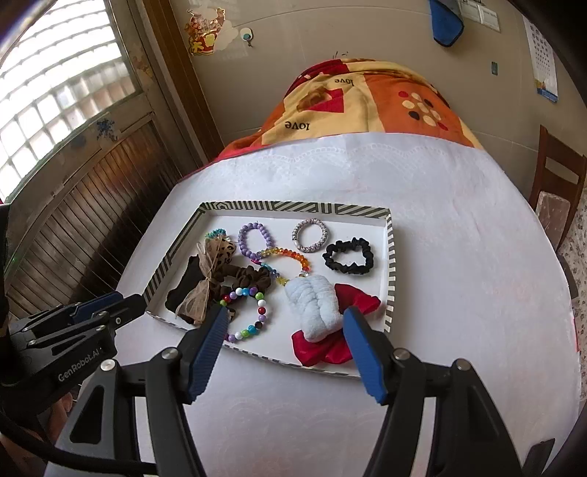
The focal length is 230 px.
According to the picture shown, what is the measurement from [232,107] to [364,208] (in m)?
0.651

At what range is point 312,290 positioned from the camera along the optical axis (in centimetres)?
22.9

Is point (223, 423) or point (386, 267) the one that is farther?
point (386, 267)

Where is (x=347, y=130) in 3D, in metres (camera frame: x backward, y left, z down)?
(-0.386, -0.128, -0.239)

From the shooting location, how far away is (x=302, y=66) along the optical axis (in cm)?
51.5

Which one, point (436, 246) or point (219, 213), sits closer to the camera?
point (436, 246)

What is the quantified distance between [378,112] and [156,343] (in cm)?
60.5

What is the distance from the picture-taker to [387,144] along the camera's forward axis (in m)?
0.354

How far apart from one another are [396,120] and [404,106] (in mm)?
79

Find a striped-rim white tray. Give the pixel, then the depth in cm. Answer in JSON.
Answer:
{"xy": [294, 207], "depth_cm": 34.6}

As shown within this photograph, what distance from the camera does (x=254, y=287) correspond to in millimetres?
269

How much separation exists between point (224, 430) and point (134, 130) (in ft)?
2.219

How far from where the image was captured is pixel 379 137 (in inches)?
14.20

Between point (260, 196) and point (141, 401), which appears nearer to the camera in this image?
point (141, 401)

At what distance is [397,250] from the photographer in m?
0.285

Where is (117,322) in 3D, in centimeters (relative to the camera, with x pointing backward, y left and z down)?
(-12.2, 11.9, 5.1)

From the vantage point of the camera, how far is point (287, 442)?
0.549ft

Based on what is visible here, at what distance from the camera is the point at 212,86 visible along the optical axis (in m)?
0.604

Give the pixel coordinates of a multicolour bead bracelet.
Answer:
(261, 312)
